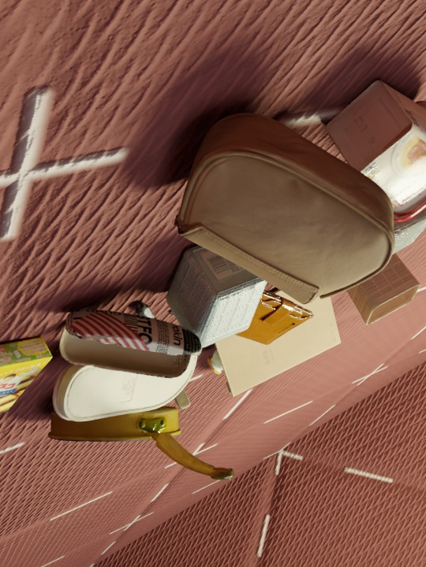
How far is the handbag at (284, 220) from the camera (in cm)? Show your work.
Opposite edges: (195, 155), (388, 262)
Real span ≈ 21.1 cm
Span in the image = √((388 - 195)² + (262 - 155)²) = 221 px
Focal length ≈ 720 px
Distance = focal length × real span / span in the image = 720 × 21.1 / 221 = 68.7 cm
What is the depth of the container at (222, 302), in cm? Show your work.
Opposite edges: (171, 279), (251, 322)
Real span ≈ 11.2 cm
Span in the image = √((251 - 171)² + (322 - 279)²) = 91 px
Distance = focal length × real span / span in the image = 720 × 11.2 / 91 = 88.6 cm
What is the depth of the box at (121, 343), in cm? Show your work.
Opposite edges: (62, 332), (199, 353)
Real span ≈ 16.4 cm
Span in the image = √((199 - 62)² + (353 - 332)²) = 139 px
Distance = focal length × real span / span in the image = 720 × 16.4 / 139 = 84.9 cm
